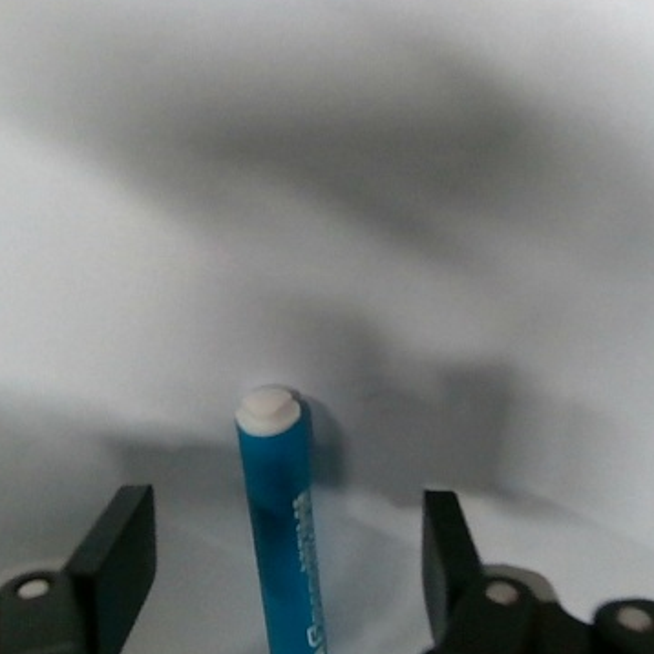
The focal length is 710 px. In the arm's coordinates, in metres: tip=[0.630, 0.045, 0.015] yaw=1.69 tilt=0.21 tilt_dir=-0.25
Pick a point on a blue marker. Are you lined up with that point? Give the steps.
Blue marker: pixel (284, 541)
Where the gripper would land: (292, 521)
Error right in the picture ~ -0.002 m
Error up in the picture ~ -0.006 m
Picture right, in the arm's axes = (cos(yaw), sin(yaw)) = (cos(1.69), sin(1.69)) = (-0.119, 0.993)
Picture up, in the arm's axes = (-sin(yaw), cos(yaw)) = (-0.993, -0.119)
Move = error right * picture right + error up * picture up = -0.002 * (-0.119, 0.993) + (-0.006) * (-0.993, -0.119) = (0.006, -0.001) m
Target = tip + move = (0.630, 0.045) + (0.006, -0.001) = (0.636, 0.044) m
Distance to move = sqrt(0.006**2 + (-0.001)**2) = 0.006 m
Lined up (within 0.02 m)? 0.006 < 0.02, so yes
